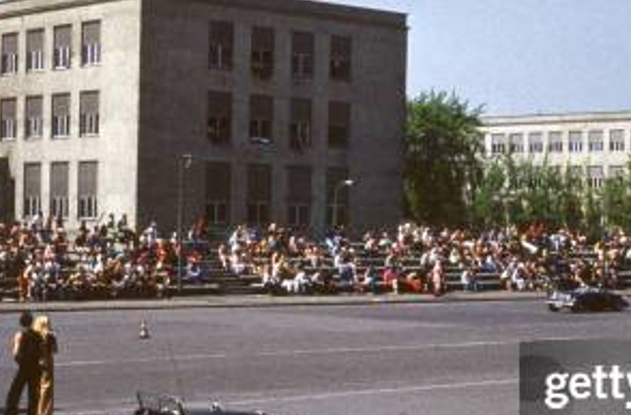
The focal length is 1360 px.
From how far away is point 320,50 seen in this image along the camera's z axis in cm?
6960

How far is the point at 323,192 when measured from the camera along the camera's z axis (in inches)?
2756

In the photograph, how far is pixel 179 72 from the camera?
6406 centimetres

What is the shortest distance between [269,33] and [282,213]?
8.89 meters

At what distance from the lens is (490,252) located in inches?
2611

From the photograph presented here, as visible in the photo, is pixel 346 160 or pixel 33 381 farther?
pixel 346 160

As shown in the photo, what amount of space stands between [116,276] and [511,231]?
28092 millimetres

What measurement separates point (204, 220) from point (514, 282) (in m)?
14.9

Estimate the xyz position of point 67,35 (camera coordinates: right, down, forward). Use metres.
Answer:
(-11.86, -8.22, 66.74)

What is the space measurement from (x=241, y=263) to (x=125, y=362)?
27.6 m

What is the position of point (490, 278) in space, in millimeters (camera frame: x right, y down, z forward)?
(8294, 3354, 64274)

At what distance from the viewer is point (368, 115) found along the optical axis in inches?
2811

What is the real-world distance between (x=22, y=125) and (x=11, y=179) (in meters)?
2.71

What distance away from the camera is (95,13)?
2556 inches

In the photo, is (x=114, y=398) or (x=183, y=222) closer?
(x=114, y=398)

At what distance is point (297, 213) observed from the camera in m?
69.1

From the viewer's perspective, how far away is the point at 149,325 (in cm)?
4003

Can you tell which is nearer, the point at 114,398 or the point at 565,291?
the point at 114,398

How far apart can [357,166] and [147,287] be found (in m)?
21.4

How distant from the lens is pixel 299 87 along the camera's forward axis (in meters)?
68.8

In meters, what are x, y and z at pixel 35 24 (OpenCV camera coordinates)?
(-13.66, -8.90, 68.14)

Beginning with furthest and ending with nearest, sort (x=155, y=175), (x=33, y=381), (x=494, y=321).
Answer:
(x=155, y=175), (x=494, y=321), (x=33, y=381)

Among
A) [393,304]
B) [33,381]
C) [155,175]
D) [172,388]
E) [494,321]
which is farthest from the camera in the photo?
[155,175]
